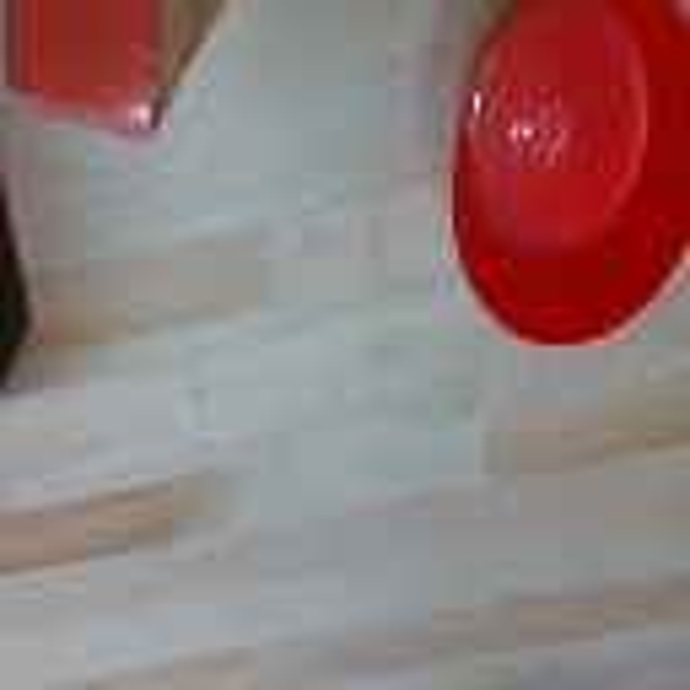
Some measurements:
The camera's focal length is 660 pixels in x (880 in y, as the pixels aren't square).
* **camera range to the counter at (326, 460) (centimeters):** 39.4
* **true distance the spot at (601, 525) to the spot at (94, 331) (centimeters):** 31.3
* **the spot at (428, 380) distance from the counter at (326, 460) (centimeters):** 7.2
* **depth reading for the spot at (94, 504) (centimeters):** 40.1
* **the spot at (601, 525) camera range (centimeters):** 41.7
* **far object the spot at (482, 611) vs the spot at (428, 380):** spot at (482, 611)
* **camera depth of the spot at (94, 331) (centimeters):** 36.2
